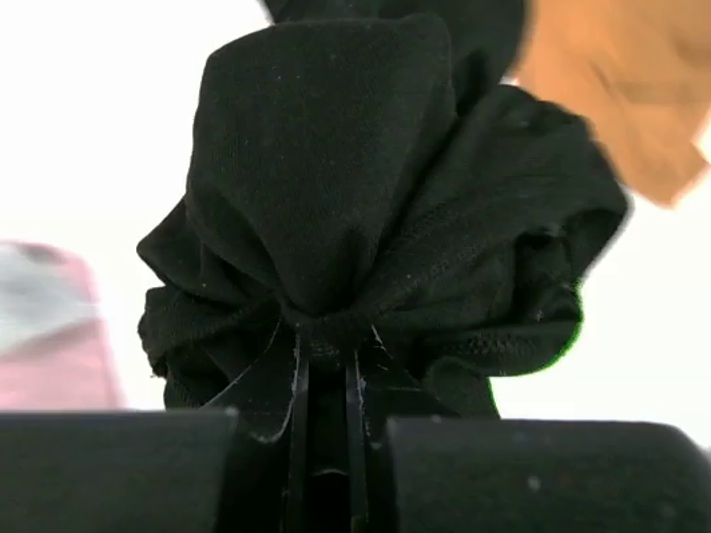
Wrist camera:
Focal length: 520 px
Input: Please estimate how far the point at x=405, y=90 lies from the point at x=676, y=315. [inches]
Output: Looks like 17.6 in.
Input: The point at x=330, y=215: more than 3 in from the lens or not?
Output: Yes.
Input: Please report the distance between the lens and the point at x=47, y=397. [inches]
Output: I'd estimate 11.8 in.
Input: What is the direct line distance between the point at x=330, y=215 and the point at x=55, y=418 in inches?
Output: About 2.9 in, straight-line.
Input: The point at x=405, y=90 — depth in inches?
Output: Somewhere near 4.5 in.
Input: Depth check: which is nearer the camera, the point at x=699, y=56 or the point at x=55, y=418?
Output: The point at x=55, y=418 is the nearer one.
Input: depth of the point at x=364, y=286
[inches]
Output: The depth is 4.2 in.
